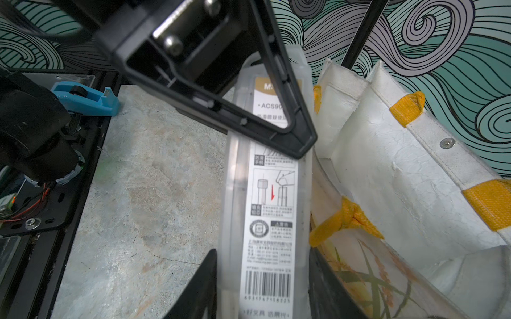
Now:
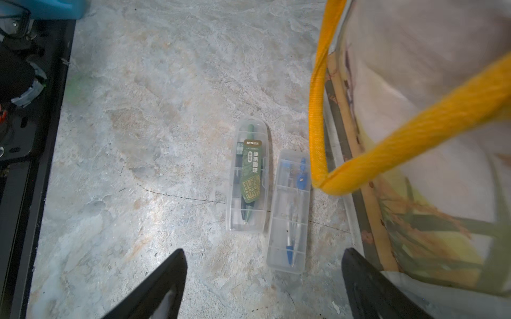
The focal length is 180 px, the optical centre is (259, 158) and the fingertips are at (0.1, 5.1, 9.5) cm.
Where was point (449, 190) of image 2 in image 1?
[349, 256]
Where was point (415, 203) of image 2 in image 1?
[341, 263]
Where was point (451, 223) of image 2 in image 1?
[357, 276]
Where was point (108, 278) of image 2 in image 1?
out of view
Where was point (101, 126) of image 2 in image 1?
[122, 201]
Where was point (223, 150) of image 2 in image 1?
[217, 221]
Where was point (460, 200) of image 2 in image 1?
[354, 261]
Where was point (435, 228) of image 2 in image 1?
[352, 280]
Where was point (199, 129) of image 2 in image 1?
[199, 204]
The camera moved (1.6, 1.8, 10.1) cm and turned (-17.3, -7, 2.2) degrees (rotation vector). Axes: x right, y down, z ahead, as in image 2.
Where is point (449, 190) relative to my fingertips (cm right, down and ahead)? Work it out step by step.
Same point in image 1: (349, 256)
Lens distortion: small
Corrected for the turn = (349, 256) rotated by (17.3, 7, -2.2) degrees = (369, 194)
Parallax in x = 369 - 449 = -80 px
Pixels from centre = 369 - 259 = 110 px
Depth = (focal length × move right - pixels from centre × move ahead) / parallax = (180 × 1.6 - 110 × 10.1) / (-80) = (288 - 1111) / (-80) = -823 / (-80) = 10.3 cm
Right of the camera = (x - centre x) × depth / focal length = (449 - 259) × 10.3 / 180 = 10.9 cm
Down from the camera = (y - centre y) × depth / focal length = (190 - 158) × 10.3 / 180 = 1.8 cm
From the fingertips = (right, down, depth) - fingertips = (10.9, 1.8, 10.3) - (0.1, 5.1, 9.5) = (10.8, -3.3, 0.8) cm
Between the fingers? no
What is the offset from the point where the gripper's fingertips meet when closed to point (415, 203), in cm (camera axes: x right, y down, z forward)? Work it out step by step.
Same point in image 1: (341, 263)
Lens distortion: small
Corrected for the turn = (341, 263) rotated by (17.3, 7, -2.2) degrees = (361, 200)
Parallax in x = 361 - 415 = -54 px
Pixels from centre = 361 - 259 = 102 px
Depth = (focal length × move right - pixels from centre × move ahead) / parallax = (180 × 1.6 - 102 × 10.1) / (-54) = (288 - 1030.2) / (-54) = -742.2 / (-54) = 13.7 cm
Right of the camera = (x - centre x) × depth / focal length = (415 - 259) × 13.7 / 180 = 11.9 cm
Down from the camera = (y - centre y) × depth / focal length = (203 - 158) × 13.7 / 180 = 3.4 cm
From the fingertips = (right, down, depth) - fingertips = (11.9, 3.4, 13.7) - (0.1, 5.1, 9.5) = (11.8, -1.7, 4.2) cm
Between the fingers? no
